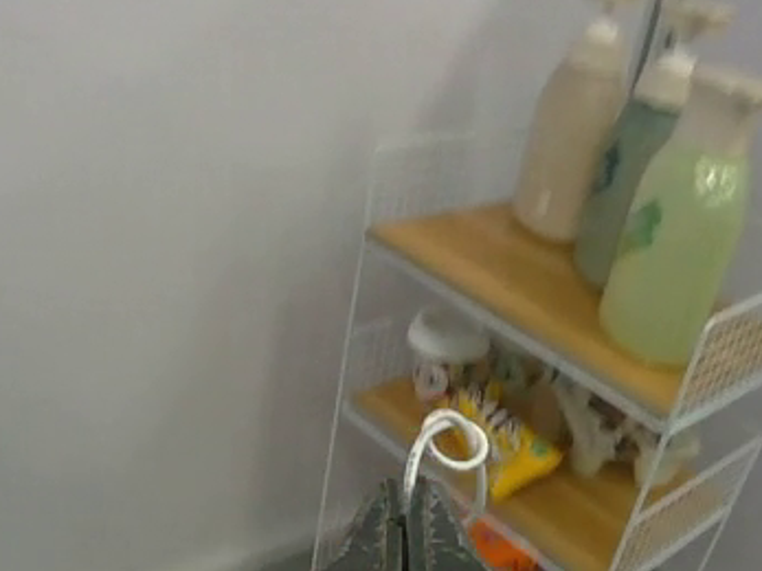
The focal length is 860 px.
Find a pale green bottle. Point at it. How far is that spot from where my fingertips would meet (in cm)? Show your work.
Where the fingertips would meet: pixel (406, 506), depth ≈ 14.9 cm
Pale green bottle: pixel (681, 231), depth ≈ 53.0 cm
Ahead = object depth − fingertip depth = 53.0 − 14.9 = 38.1 cm
Right of the fingertips ≈ 16.4 cm
Down from the fingertips ≈ -11.9 cm
Straight-line distance = √(ahead² + right² + down²) = √(38.1² + 16.4² + (-11.9)²) = 43.2 cm
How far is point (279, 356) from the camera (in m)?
0.837
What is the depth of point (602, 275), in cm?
64.3
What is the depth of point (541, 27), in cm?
82.6
